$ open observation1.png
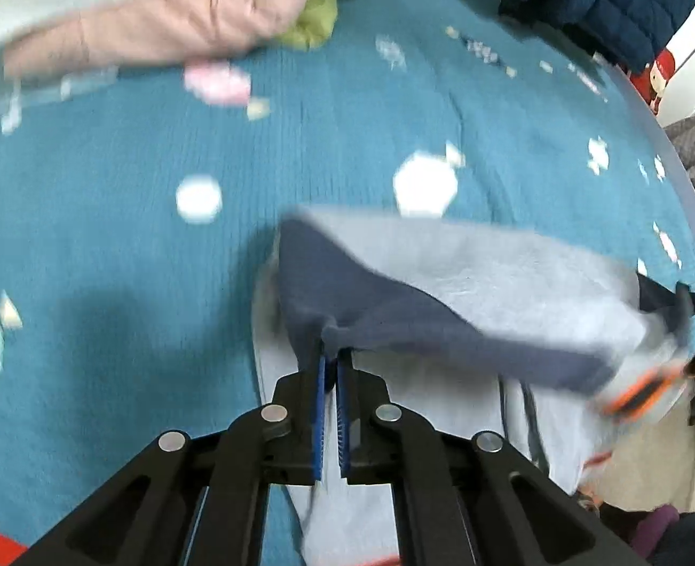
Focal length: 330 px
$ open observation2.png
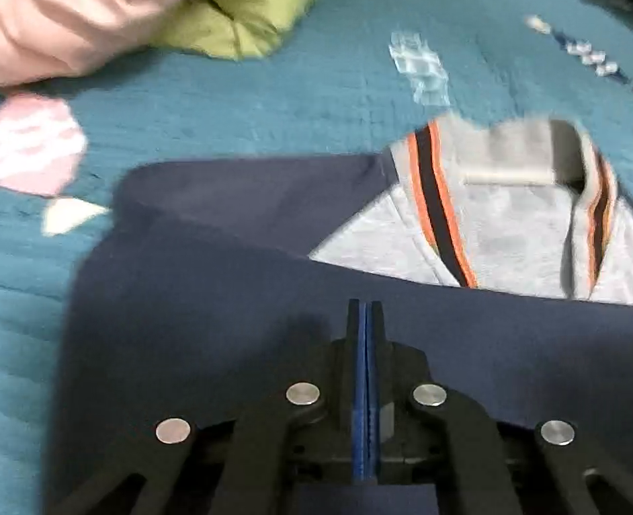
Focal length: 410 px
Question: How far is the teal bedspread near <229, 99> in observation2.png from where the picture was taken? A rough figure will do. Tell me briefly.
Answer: Somewhere near 23 cm.

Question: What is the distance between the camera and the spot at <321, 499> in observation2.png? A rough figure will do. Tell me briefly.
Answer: Somewhere near 12 cm.

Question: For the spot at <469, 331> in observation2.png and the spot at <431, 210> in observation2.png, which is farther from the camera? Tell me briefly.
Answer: That's the spot at <431, 210> in observation2.png.

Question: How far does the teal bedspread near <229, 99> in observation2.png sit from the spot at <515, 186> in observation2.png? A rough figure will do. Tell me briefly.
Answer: Straight line: 17 cm.

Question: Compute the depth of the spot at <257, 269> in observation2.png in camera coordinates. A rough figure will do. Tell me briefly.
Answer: I'd say 16 cm.

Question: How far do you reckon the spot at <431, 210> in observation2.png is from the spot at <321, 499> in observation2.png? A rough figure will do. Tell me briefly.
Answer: The distance is about 13 cm.

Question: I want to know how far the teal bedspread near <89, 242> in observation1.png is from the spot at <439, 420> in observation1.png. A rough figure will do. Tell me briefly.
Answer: About 34 cm apart.

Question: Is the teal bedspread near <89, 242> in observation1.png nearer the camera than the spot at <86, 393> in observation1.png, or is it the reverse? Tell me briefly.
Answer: The closer one is the spot at <86, 393> in observation1.png.

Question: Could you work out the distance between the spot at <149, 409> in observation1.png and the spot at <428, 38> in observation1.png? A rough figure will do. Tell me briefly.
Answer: 66 cm or so.

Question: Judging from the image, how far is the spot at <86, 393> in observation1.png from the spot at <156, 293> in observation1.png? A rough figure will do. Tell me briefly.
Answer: That's roughly 10 cm.

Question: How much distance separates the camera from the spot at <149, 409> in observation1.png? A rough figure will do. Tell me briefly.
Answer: Maybe 20 cm.

